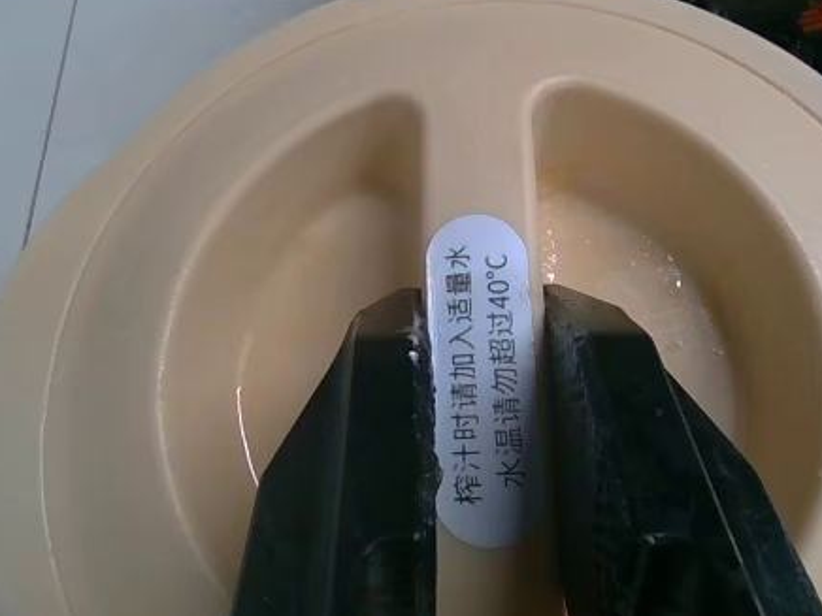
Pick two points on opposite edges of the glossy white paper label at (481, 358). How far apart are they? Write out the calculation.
Real span ~ 4.1 cm
Edge pixels: (475, 215), (491, 546)
Apparent span = sqrt((491 - 475)**2 + (546 - 215)**2) = 331 px
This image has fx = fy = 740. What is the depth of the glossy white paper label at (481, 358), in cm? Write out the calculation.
Distance = focal length * real span / apparent span = 740 * 4.1 / 331 = 9.2 cm
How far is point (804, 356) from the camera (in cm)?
9.6
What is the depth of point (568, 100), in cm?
11.3
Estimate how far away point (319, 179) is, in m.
0.118
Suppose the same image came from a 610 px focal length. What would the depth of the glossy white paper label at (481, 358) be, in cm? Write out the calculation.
Distance = focal length * real span / apparent span = 610 * 4.1 / 331 = 7.6 cm
